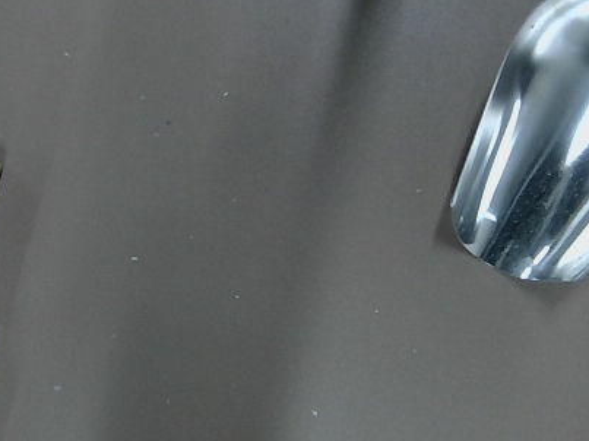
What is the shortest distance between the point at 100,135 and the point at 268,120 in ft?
0.29

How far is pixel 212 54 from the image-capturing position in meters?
0.35

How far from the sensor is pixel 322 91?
34.5 cm

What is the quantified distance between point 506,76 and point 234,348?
7.30 inches

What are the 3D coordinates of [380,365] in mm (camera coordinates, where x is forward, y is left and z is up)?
(339, -43, -72)

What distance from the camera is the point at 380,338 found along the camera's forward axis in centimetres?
33.9

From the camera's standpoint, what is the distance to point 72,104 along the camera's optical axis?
1.146 ft

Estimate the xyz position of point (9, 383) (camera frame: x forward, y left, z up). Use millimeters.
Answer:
(344, 144, -82)

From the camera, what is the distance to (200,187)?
345mm

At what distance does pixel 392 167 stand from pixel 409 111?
3.0 cm

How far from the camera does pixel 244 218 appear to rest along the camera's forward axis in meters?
0.34

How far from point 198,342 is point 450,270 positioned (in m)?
0.13

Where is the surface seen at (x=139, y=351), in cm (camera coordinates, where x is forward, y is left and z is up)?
(34.3, 7.8, -6.6)

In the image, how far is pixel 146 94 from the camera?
348mm

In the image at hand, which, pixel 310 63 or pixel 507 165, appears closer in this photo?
pixel 507 165

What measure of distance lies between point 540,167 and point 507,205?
0.075 feet

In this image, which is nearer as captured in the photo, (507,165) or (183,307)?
(507,165)

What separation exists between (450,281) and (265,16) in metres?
0.17

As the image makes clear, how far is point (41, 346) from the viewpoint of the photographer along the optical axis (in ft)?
1.13

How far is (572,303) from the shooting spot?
13.25 inches
